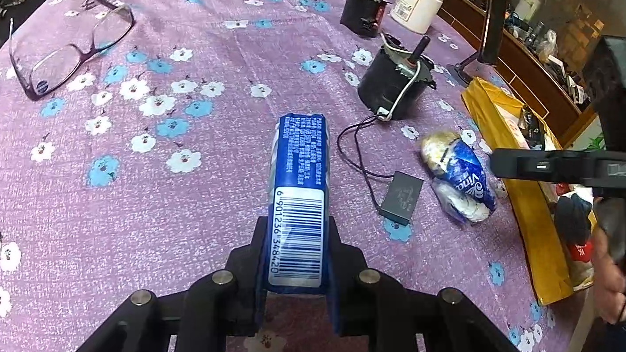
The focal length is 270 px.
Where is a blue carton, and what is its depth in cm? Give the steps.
Location: (298, 196)
Endpoints: (269, 202), (328, 204)
Span in the image = √((328 - 269)² + (204 - 202)²) = 59 px
Real span ≈ 2.1 cm
Depth = focal length × real span / span in the image = 270 × 2.1 / 59 = 9.6 cm
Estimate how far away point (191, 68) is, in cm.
21.6
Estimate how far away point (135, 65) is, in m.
0.196
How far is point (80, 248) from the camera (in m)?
0.105
